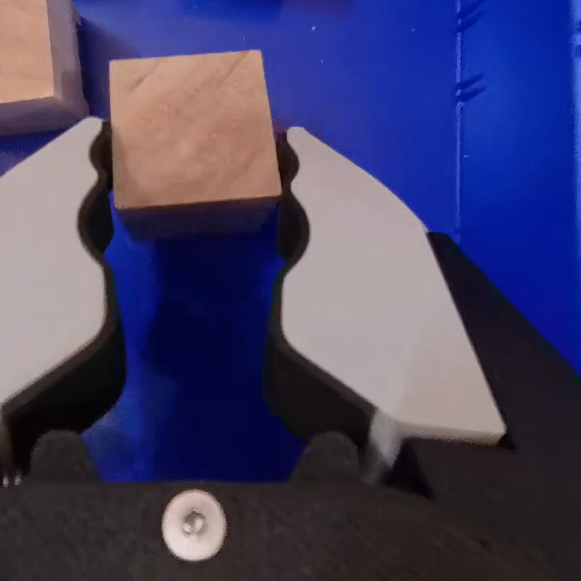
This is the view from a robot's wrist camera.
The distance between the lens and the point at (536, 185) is 0.140m.
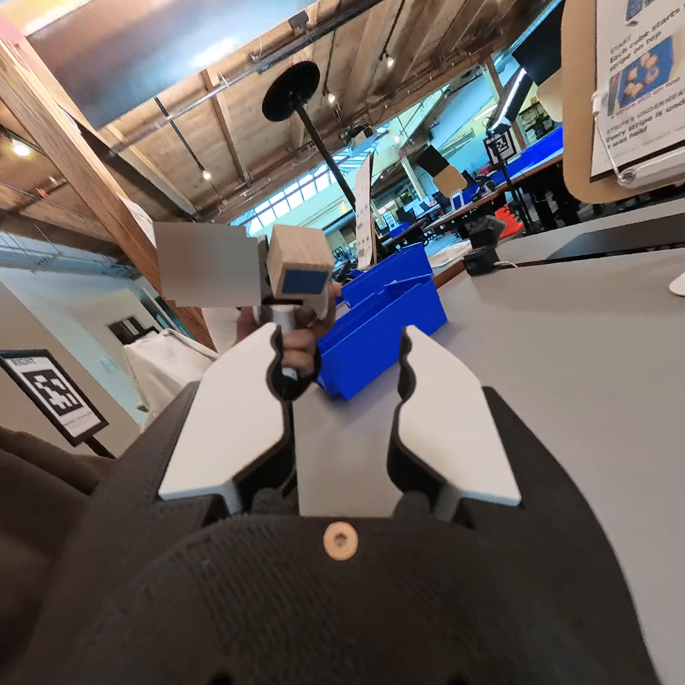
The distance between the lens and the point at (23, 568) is 0.209m.
